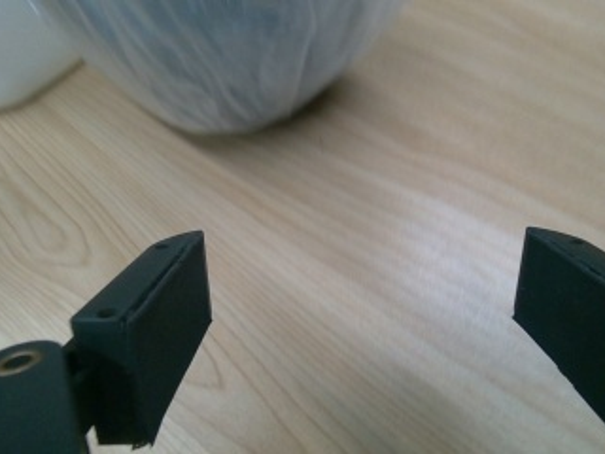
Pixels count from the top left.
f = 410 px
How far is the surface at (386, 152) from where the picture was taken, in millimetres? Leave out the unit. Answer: 179
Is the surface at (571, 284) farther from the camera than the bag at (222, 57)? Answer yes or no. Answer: no
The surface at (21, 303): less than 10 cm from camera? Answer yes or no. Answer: no
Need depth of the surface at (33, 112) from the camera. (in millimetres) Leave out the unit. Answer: 216
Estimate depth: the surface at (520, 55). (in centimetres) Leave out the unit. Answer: 20.1
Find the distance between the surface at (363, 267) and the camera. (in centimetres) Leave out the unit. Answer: 15.2
